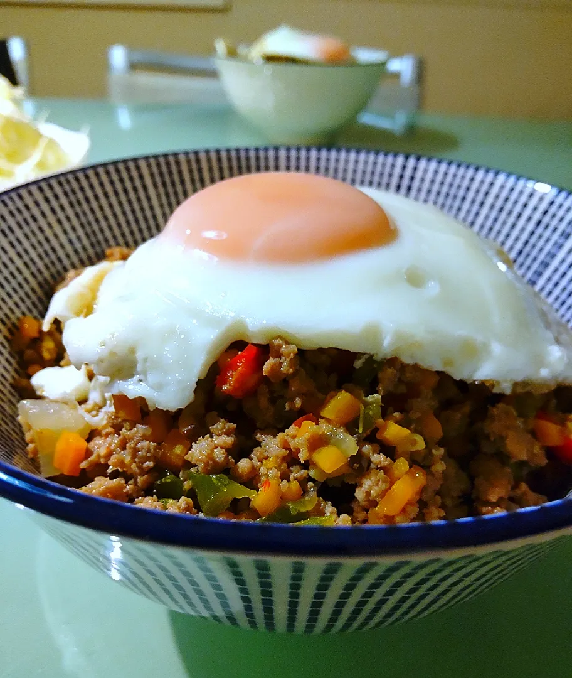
The estimated length of the diced red bell pepper seen at [243, 372] is 0.012 m.
The estimated length of the egg yolk seen at [278, 219] is 0.049 m.
The estimated length of the diced carrot seen at [401, 493] is 0.013 m.
The physical width of the diced red bell pepper seen at [243, 372] comes out to 0.008 m.
In terms of distance to the camera, between the egg yolk seen at [278, 219] and the diced carrot seen at [401, 493] the larger belongs to the egg yolk.
